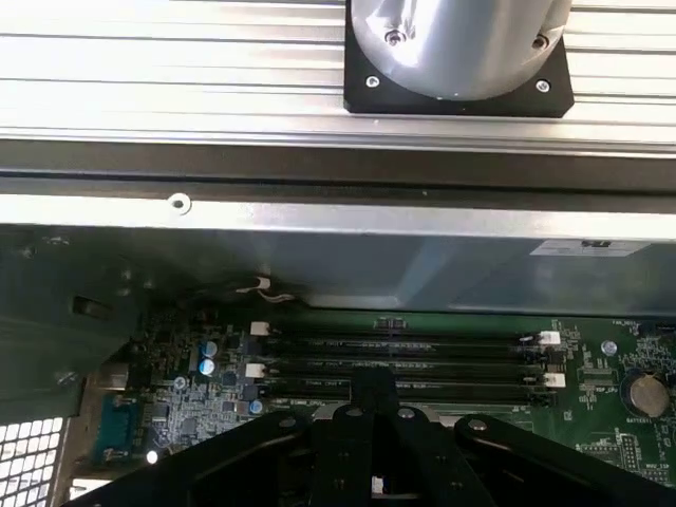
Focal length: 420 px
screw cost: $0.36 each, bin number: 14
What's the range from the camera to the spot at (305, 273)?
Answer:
about 17.5 centimeters
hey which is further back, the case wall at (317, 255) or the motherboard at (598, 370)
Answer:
the motherboard
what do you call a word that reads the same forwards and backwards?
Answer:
a palindrome
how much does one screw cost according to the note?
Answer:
each screw costs $0.36.
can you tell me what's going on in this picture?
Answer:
a black gripper is reaching over a green circuit board with long black slots inside an open metal case, with a shiny silver cylindrical part on a ridged metal surface above it.
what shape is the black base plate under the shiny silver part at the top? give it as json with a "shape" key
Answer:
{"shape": "rectangular"}
